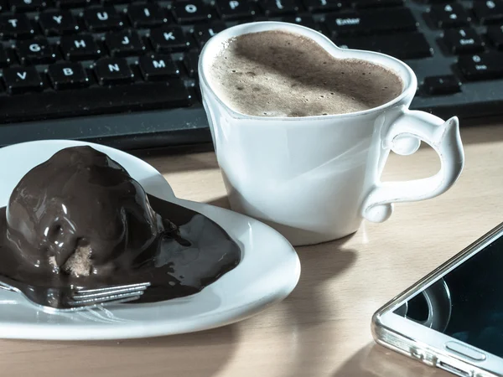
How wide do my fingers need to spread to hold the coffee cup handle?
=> Looks like 3 cm.
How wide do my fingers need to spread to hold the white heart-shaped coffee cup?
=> Looks like 9 cm.
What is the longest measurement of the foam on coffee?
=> Best guess, 7 cm.
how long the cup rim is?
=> About 8 cm, I think.
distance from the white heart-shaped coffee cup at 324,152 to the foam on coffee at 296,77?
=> Roughly 5 cm.
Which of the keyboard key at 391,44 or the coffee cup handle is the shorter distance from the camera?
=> the coffee cup handle
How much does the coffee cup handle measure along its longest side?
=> Roughly 5 cm.
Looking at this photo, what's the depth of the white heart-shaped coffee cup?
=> 45 cm, roughly.
